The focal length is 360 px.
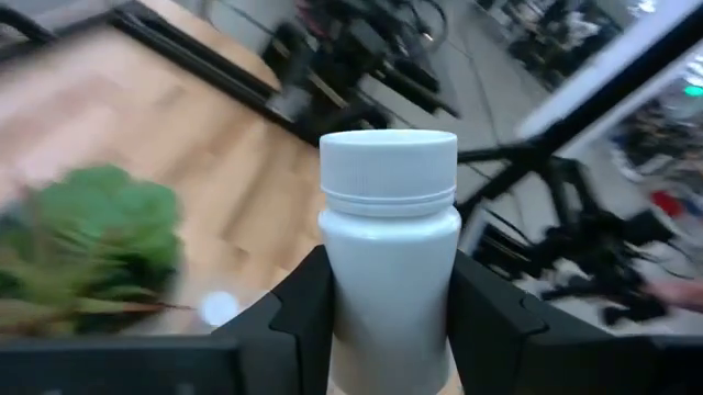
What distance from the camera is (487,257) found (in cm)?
93.8

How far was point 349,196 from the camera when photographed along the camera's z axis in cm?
8.1

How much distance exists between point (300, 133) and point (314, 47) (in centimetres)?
20.4

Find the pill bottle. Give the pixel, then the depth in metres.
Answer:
[390, 263], 0.080 metres

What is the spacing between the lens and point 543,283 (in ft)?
2.873

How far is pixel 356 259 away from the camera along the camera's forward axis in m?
0.082

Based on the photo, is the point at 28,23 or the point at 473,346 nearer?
the point at 473,346

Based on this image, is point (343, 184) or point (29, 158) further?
point (29, 158)

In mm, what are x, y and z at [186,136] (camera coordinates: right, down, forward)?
(-269, -104, 566)

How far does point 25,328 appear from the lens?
9.23 inches

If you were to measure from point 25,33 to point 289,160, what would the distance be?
1.393ft

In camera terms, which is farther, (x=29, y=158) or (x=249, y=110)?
(x=249, y=110)

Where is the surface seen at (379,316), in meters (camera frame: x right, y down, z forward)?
(0.006, 0.027, 0.084)

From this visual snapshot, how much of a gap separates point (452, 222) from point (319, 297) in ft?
0.117

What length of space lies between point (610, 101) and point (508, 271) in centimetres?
51.1

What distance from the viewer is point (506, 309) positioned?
6.7 centimetres

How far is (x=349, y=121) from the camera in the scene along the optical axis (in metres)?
0.576

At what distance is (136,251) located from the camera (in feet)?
0.974
